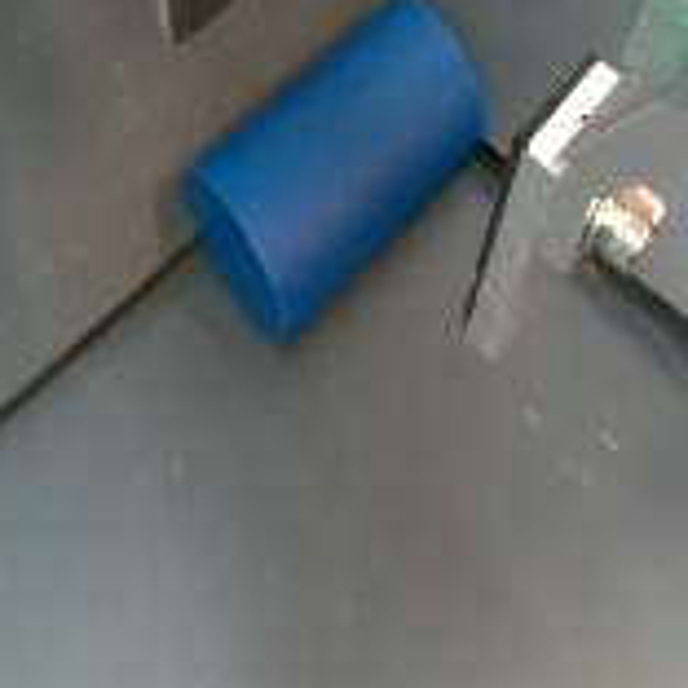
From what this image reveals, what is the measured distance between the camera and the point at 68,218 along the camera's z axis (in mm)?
206

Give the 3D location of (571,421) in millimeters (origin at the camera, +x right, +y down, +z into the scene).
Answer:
(72, 18, 228)

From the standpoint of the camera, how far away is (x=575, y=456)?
0.733 feet

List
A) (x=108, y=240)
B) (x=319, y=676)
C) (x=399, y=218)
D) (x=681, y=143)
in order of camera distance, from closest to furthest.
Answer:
(x=681, y=143)
(x=319, y=676)
(x=108, y=240)
(x=399, y=218)

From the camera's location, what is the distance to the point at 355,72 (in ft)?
0.757

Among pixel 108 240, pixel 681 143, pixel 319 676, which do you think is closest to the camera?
pixel 681 143

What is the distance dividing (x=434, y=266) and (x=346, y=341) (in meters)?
0.040

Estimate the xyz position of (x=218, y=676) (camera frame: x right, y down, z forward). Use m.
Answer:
(-0.034, 0.066, 0.186)

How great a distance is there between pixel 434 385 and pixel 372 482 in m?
0.033

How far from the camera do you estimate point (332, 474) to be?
0.697 feet

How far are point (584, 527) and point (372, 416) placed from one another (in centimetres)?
6.7

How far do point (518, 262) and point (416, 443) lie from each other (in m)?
0.102

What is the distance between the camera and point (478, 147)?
0.266m

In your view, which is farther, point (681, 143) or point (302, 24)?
point (302, 24)

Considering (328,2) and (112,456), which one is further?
(328,2)

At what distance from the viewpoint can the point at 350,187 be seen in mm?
219

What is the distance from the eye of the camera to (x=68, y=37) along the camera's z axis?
0.652 ft

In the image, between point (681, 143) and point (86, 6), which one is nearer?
point (681, 143)

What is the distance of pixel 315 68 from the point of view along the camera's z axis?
23.4cm

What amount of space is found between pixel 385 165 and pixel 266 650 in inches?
4.62

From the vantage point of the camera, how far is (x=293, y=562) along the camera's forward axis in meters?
0.200

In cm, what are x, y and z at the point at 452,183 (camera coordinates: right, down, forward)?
(4.1, -4.6, 26.3)

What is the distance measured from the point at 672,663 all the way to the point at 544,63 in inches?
5.93
